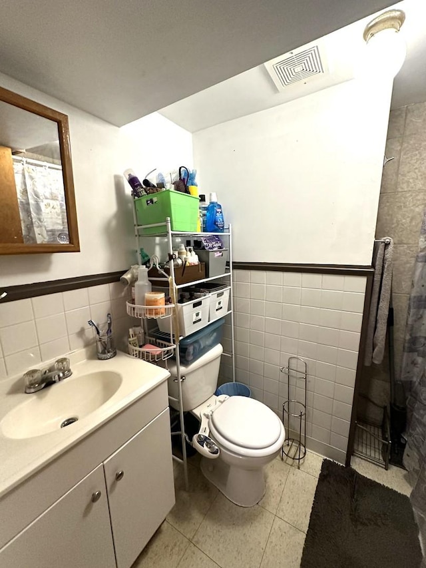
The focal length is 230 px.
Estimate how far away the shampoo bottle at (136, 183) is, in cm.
114.2
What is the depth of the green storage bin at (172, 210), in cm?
113.3
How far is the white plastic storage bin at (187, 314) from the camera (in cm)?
120.7
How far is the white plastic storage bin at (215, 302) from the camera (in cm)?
143.5
